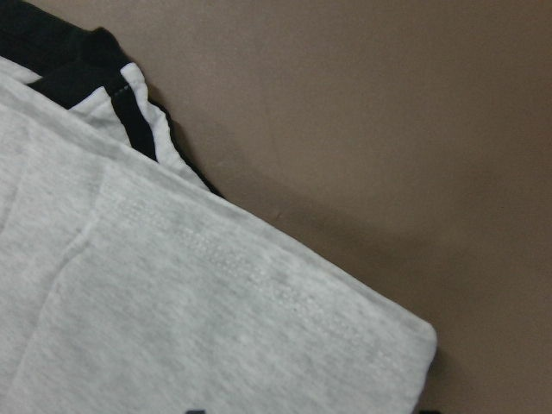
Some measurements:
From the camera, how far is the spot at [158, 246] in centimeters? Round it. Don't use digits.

seventeen centimetres

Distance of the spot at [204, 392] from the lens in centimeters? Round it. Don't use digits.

sixteen centimetres

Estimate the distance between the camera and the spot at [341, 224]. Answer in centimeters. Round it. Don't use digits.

seventeen centimetres

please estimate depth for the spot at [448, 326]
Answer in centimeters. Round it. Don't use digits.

sixteen centimetres

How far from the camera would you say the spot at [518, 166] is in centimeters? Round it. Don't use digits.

sixteen centimetres

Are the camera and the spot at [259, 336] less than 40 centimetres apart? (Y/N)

Y

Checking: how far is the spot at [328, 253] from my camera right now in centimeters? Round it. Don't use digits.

seventeen centimetres

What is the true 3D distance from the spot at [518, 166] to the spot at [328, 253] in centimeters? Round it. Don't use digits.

eight centimetres

